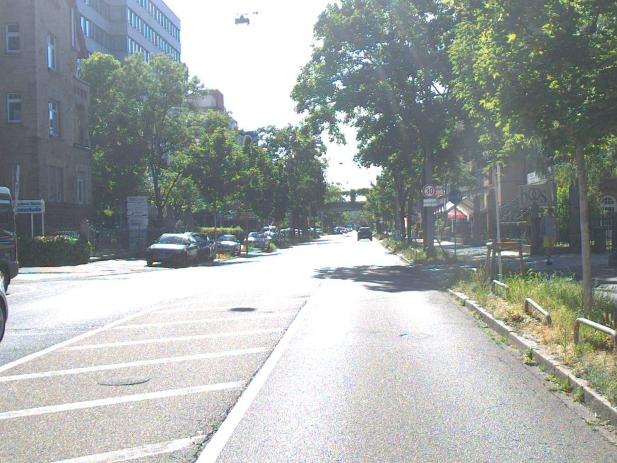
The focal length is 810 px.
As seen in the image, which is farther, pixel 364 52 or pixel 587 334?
pixel 364 52

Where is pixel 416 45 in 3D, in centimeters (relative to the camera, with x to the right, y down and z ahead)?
(450, -743, 3374)

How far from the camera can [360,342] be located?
1018cm

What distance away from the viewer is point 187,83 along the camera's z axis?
66413 mm

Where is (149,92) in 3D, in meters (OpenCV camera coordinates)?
(-12.39, -10.43, 64.71)

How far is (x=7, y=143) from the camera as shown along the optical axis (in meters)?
44.1

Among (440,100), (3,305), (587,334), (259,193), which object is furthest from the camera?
(259,193)

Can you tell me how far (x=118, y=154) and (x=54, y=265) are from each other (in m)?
26.2

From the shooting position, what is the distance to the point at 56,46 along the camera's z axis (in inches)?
1870

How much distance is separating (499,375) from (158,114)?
2245 inches

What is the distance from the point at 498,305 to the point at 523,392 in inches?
236

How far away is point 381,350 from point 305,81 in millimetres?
27584

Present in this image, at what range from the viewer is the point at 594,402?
22.6ft

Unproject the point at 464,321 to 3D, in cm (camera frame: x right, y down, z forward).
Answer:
(242, 134, 1254)

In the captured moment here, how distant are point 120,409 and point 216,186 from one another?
44.1 m

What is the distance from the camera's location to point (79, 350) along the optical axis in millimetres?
10017

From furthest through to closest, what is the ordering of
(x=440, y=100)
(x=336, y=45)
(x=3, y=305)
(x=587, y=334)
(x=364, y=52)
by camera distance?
(x=440, y=100) → (x=336, y=45) → (x=364, y=52) → (x=3, y=305) → (x=587, y=334)

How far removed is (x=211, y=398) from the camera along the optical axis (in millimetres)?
7119

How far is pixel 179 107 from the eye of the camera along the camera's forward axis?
2651 inches

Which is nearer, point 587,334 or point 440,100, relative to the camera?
point 587,334

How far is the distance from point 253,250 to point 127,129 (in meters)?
13.0

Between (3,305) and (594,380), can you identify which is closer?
(594,380)

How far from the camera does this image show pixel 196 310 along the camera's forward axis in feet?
46.9
